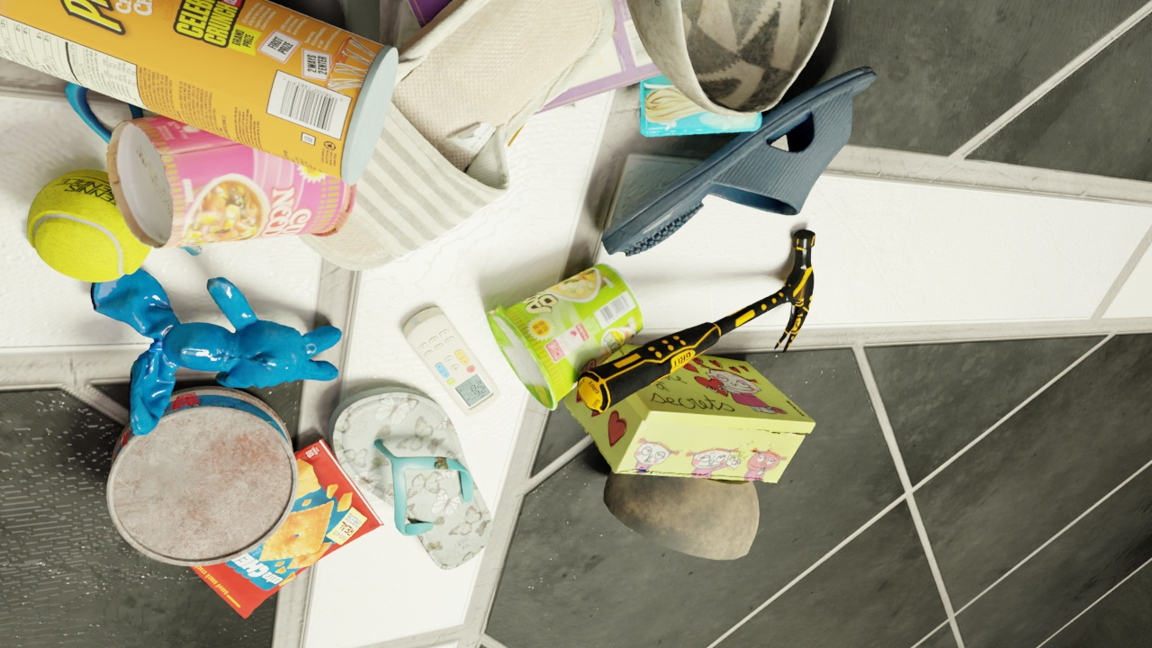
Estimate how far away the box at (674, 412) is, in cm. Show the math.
Opposite edges: (565, 406), (814, 422)
Physical size ≈ 24.5 cm
Apparent size = √((814 - 565)² + (422 - 406)²) = 250 px
Focal length ≈ 830 px
Distance = focal length × physical size / apparent size = 830 × 24.5 / 250 = 81.3 cm
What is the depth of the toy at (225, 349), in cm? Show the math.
Opposite edges: (130, 394), (341, 332)
Physical size ≈ 15.5 cm
Apparent size = √((341 - 130)² + (394 - 332)²) = 220 px
Distance = focal length × physical size / apparent size = 830 × 15.5 / 220 = 58.5 cm
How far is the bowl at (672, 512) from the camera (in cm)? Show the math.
Opposite edges: (604, 504), (759, 516)
Physical size ≈ 16.1 cm
Apparent size = √((759 - 604)² + (516 - 504)²) = 155 px
Distance = focal length × physical size / apparent size = 830 × 16.1 / 155 = 86.2 cm
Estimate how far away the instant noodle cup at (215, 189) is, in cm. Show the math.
Opposite edges: (108, 146), (341, 225)
Physical size ≈ 14.5 cm
Apparent size = √((341 - 108)² + (225 - 146)²) = 246 px
Distance = focal length × physical size / apparent size = 830 × 14.5 / 246 = 48.9 cm
